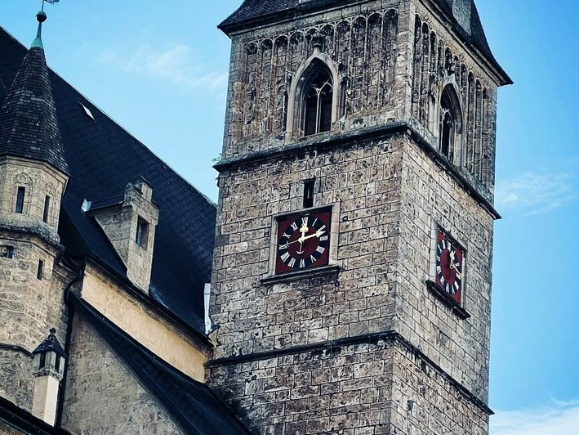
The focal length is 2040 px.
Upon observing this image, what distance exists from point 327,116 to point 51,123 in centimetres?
796

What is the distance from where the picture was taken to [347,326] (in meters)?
44.3

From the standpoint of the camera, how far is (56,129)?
138 feet

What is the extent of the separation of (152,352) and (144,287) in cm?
184

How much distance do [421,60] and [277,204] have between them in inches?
189

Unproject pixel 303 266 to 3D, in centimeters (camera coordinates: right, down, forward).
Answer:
(31, 110, 4556)

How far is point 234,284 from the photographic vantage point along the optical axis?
153 ft

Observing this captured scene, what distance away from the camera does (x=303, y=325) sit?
45.0 m

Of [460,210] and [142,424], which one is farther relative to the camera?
[460,210]

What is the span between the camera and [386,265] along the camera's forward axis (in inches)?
1752

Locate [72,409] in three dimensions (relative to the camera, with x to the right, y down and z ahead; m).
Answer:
(-4.39, 3.87, 41.30)

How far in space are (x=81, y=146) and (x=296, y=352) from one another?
7548 millimetres

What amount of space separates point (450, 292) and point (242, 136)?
6.26m

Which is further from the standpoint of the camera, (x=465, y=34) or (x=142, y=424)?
(x=465, y=34)

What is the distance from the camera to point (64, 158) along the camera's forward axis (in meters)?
44.8

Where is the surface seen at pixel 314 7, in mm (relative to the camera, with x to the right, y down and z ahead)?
(597, -4942, 48216)

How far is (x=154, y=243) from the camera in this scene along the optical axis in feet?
159

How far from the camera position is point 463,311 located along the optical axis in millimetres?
46762

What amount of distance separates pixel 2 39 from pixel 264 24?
6.30m

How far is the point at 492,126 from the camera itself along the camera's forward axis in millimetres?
50351
